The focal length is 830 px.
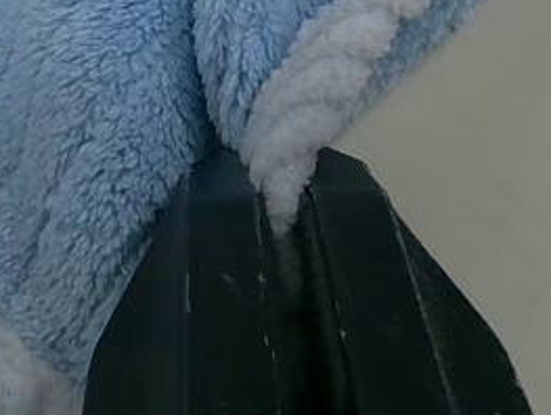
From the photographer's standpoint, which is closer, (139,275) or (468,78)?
(139,275)

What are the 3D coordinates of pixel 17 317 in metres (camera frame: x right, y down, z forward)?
(-0.029, 0.012, 0.093)

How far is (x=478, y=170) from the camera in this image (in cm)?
10.1

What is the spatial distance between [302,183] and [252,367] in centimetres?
2.3

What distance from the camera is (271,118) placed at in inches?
3.38

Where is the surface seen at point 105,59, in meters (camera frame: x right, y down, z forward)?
(-0.020, -0.017, 0.095)

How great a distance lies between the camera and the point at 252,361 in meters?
0.064

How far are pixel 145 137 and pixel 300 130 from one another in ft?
0.060

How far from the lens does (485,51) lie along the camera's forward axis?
100 millimetres

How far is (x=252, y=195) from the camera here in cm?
7.7

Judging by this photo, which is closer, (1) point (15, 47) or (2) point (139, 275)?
(2) point (139, 275)

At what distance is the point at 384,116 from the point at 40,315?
0.045 metres

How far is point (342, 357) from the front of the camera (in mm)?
66

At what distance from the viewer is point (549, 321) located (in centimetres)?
9.9

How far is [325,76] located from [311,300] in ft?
0.088

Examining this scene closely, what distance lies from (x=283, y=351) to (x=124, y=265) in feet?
0.080

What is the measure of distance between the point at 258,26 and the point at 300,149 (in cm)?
1.6

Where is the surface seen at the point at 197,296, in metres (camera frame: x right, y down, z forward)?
(-0.006, 0.007, 0.067)

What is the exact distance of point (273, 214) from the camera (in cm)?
8.0

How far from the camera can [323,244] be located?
74 millimetres
